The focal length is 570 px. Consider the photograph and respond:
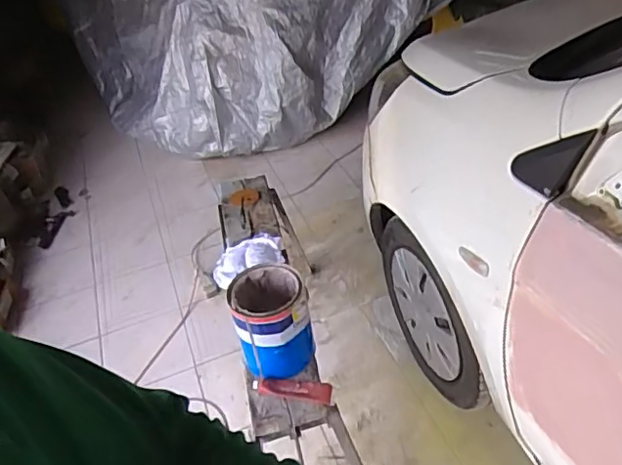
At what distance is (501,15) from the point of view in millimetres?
1676

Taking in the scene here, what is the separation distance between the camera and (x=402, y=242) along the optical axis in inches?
64.06

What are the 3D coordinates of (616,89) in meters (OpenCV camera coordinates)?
(0.421, -0.197, 0.785)

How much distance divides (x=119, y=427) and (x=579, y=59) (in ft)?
3.66

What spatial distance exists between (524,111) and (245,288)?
2.316ft

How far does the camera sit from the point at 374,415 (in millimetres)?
1769

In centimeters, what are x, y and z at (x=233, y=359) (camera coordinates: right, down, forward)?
(-30.1, 49.0, 220.7)

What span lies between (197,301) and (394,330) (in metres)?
0.85

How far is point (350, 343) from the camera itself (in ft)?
6.62

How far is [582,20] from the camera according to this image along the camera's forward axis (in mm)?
1515

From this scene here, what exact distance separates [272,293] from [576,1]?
1.15m

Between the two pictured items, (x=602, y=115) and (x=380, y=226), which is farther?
(x=380, y=226)

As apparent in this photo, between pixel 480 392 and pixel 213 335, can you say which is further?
pixel 213 335

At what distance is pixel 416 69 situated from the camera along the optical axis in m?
1.47

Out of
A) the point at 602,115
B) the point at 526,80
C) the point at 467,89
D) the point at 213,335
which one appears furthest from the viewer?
the point at 213,335

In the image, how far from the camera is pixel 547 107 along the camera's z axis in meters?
0.92

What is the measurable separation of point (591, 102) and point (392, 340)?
4.177 feet

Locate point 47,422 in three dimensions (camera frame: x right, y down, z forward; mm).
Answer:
(-125, 90, 271)

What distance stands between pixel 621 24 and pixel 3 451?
1.31 meters

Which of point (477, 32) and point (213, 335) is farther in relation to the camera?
point (213, 335)

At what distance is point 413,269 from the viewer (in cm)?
165.7

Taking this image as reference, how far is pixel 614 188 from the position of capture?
0.83 m

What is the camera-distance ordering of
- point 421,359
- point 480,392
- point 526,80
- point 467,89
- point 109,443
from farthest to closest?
point 421,359 → point 480,392 → point 467,89 → point 526,80 → point 109,443
